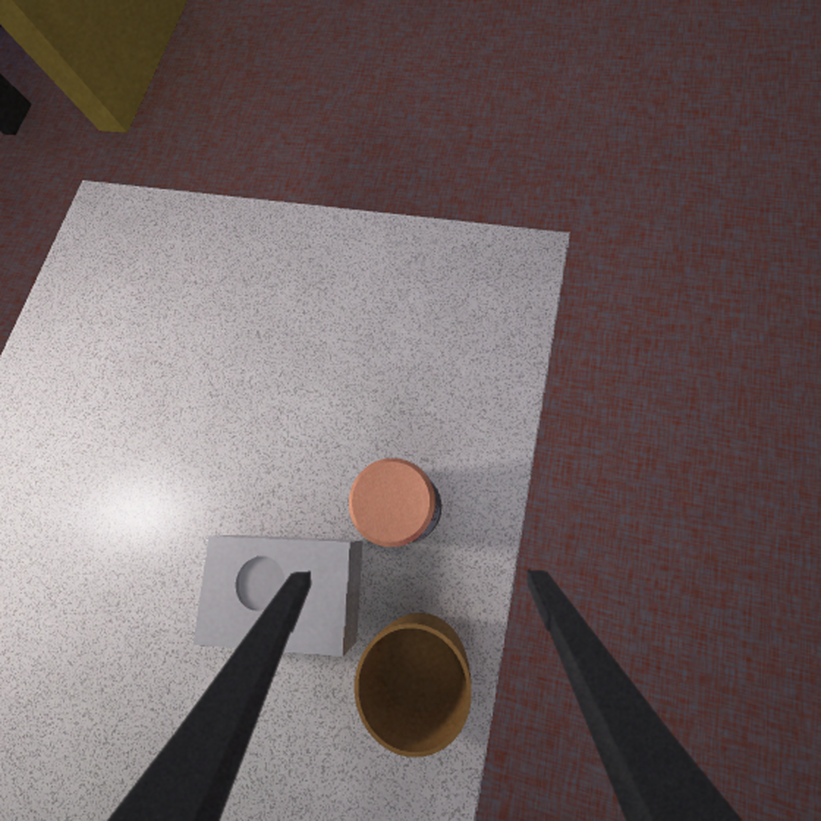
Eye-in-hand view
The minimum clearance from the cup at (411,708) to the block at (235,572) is 1.9 cm.
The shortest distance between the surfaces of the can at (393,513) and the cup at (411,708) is 6.4 cm.
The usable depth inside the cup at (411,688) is 6.9 cm.
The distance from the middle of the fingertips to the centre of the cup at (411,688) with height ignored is 11.7 cm.
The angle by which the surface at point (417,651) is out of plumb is 90 deg.
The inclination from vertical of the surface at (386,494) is 90 deg.
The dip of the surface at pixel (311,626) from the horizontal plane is 0 deg.
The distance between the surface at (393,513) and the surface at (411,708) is 20.8 cm.
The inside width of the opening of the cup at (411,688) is 9.1 cm.
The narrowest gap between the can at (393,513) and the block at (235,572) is 2.3 cm.
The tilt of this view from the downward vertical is 16 deg.
